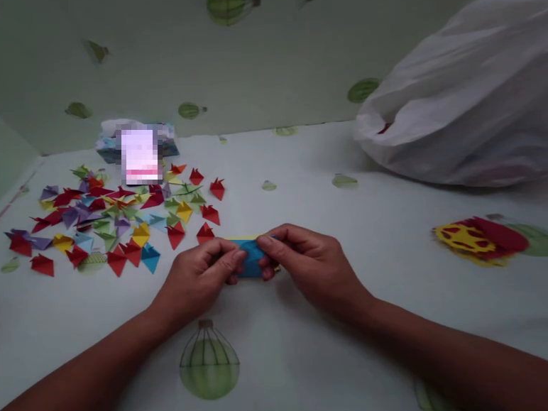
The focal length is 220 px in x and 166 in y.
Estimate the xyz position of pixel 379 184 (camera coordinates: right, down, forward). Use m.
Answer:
(0.173, -0.048, 0.459)

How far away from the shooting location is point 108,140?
404 millimetres

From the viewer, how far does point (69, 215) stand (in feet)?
1.010

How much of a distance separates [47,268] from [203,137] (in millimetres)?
480

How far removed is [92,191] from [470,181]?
2.137 ft

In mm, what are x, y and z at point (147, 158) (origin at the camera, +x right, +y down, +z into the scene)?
(-253, -127, 400)

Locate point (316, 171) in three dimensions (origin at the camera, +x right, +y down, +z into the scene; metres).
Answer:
(0.075, -0.087, 0.473)

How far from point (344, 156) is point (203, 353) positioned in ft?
1.624

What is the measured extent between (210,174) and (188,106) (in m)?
0.225

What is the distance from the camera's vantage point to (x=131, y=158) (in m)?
0.391

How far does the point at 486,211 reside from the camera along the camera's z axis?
438 millimetres

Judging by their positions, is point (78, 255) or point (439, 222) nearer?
point (78, 255)

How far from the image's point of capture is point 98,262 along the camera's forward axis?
0.899ft

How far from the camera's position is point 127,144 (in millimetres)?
388

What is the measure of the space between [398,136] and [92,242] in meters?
0.525

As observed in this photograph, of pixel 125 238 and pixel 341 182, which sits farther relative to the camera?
pixel 341 182

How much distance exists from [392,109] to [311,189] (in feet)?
0.631

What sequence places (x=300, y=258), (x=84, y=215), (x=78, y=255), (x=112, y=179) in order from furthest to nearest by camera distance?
(x=112, y=179) → (x=84, y=215) → (x=78, y=255) → (x=300, y=258)

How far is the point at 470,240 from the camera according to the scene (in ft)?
1.262

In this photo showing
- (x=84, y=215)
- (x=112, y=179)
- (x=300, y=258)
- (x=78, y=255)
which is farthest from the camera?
(x=112, y=179)

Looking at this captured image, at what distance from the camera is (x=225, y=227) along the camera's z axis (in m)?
0.348

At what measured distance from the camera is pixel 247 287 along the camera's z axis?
0.950ft

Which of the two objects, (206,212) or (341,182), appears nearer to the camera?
(206,212)
